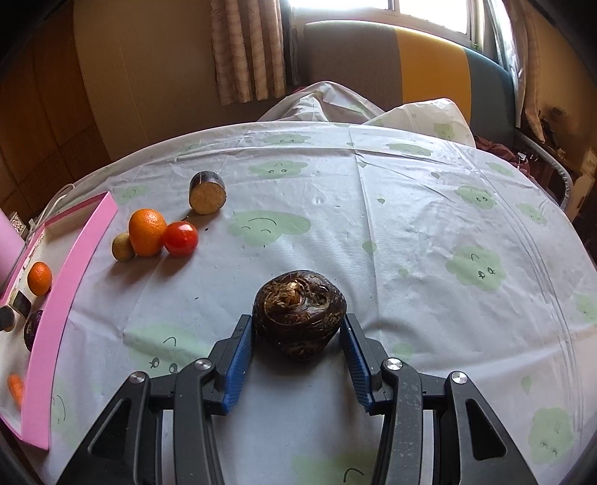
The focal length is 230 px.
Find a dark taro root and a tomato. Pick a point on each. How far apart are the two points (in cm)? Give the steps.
Dark taro root: at (299, 313), depth ≈ 10.4 cm
Tomato: at (180, 239), depth ≈ 15.7 cm
Offset in the image plane ≈ 9.7 cm
Depth offset = 15.7 - 10.4 = 5.3 cm
Total distance = sqrt(offset in the image plane^2 + depth offset^2) = sqrt(9.7^2 + 5.3^2) = 11.1 cm
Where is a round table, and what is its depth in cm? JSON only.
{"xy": [410, 209], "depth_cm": 18.6}
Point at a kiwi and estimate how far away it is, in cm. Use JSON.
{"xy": [122, 247], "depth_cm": 15.9}
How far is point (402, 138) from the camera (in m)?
0.304
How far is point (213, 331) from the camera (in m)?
0.125
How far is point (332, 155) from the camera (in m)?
0.261
